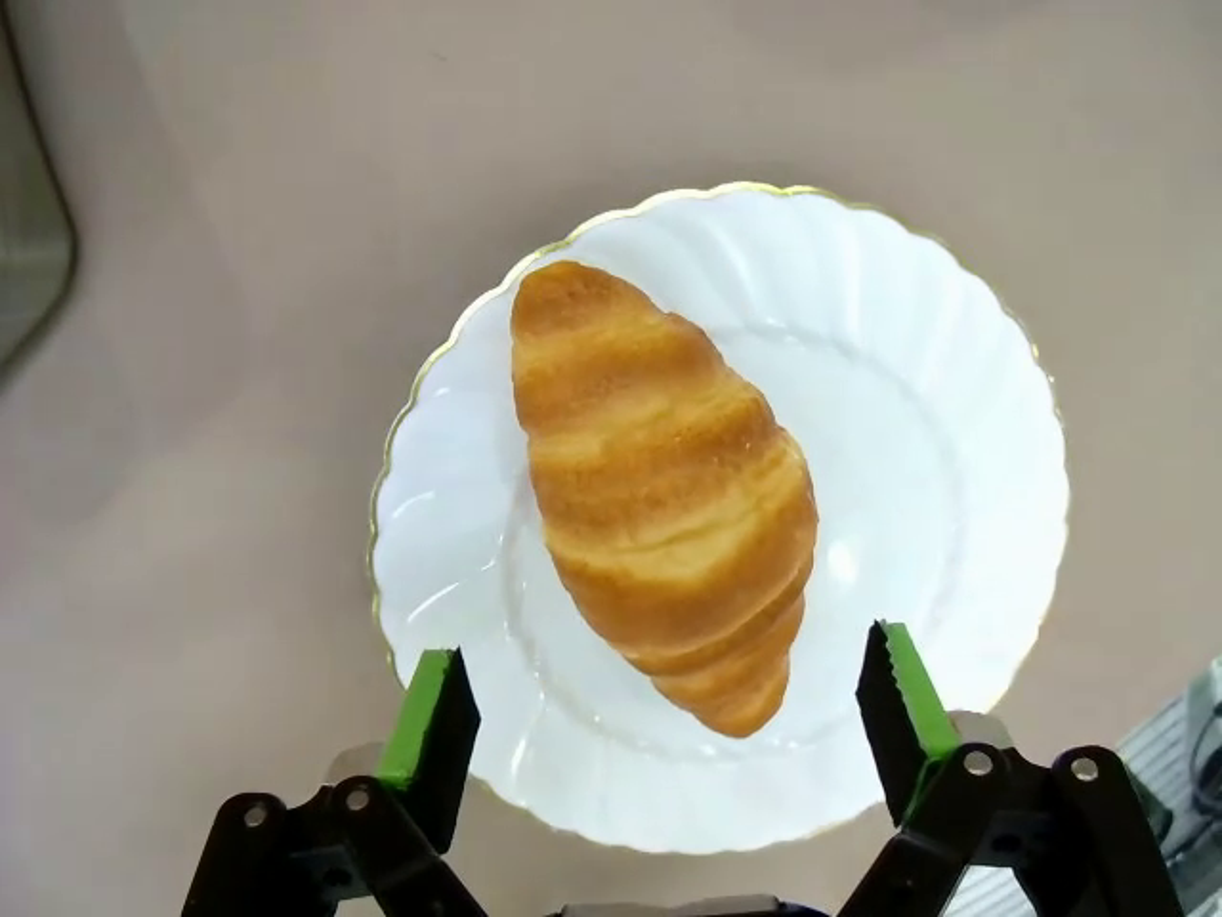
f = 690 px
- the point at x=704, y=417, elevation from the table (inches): 1.7
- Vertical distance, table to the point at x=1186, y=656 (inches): 0.0
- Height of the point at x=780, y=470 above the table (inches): 1.6
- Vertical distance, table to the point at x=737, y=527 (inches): 1.9
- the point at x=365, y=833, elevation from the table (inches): 5.0
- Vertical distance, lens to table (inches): 7.7
